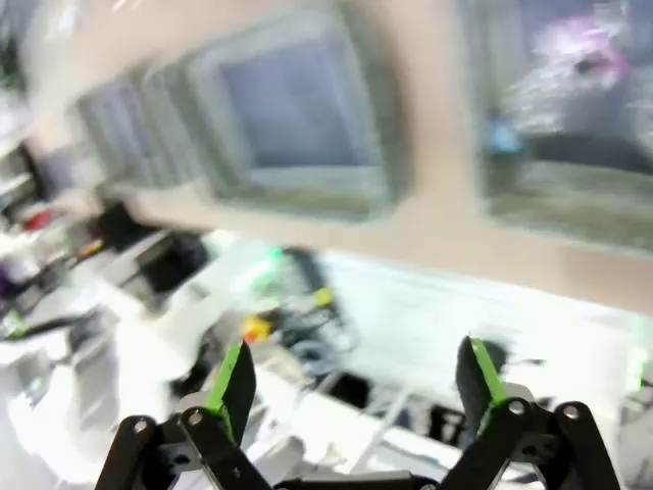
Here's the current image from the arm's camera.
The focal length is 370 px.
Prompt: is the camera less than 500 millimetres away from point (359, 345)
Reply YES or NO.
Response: NO

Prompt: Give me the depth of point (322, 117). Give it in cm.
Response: 40.7 centimetres

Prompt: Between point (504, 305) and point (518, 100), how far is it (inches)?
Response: 16.0 inches

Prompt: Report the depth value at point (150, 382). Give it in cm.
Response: 72.4 centimetres

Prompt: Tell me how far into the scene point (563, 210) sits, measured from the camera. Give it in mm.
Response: 269 millimetres

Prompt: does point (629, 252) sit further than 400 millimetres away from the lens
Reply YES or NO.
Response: NO

